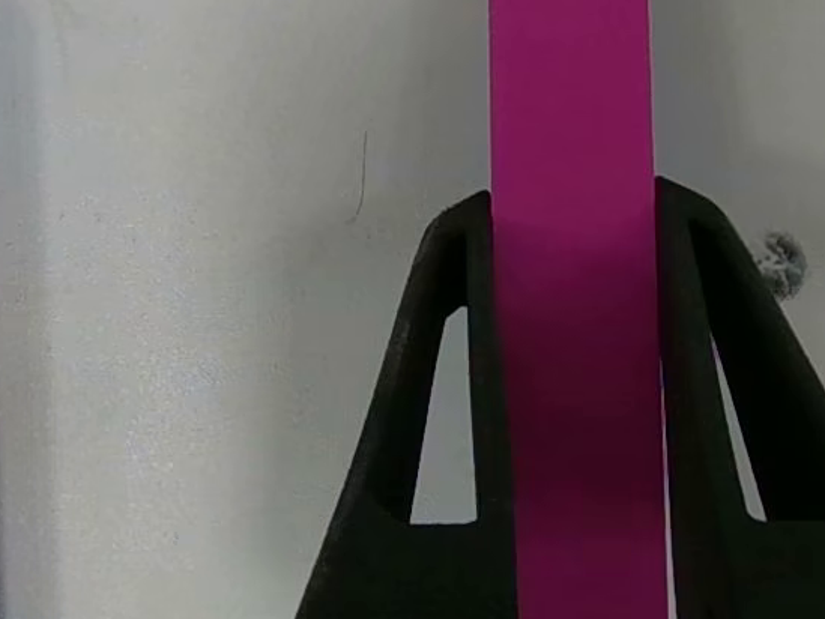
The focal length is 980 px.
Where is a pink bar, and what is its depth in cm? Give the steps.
Location: (568, 87)
Opposite edges: (493, 270), (656, 264)
Span in the image = √((656 − 493)² + (270 − 264)²) = 163 px
Actual span ≈ 2.0 cm
Distance = focal length × actual span / span in the image = 980 × 2.0 / 163 = 12.0 cm
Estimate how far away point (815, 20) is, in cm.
13.3
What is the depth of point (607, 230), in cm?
12.0
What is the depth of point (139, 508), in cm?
13.9
